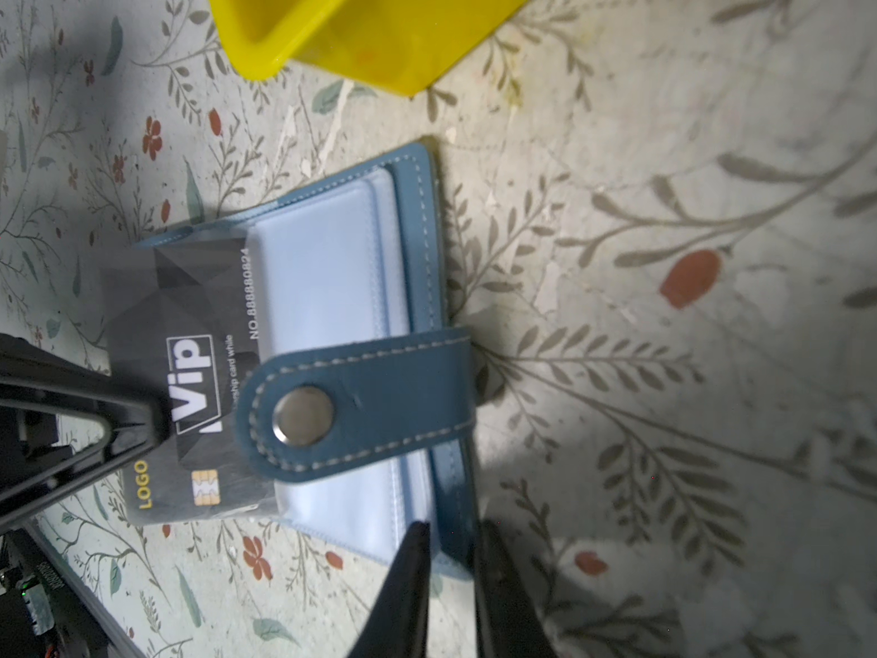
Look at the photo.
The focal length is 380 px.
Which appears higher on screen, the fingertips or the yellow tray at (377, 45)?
The yellow tray at (377, 45) is higher in the frame.

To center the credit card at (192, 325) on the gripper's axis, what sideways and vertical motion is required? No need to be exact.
Move the gripper 9 centimeters left and 3 centimeters up.

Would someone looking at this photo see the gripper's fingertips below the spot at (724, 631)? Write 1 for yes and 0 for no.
0.

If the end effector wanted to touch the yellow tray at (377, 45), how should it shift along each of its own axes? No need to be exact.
The hand-frame displacement from the fingertips to the yellow tray at (377, 45) is 1 centimeter left, 10 centimeters up and 2 centimeters forward.

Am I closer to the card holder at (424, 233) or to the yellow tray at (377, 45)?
The card holder is the closer one.

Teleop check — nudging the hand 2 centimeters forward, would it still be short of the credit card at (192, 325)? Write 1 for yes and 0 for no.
1

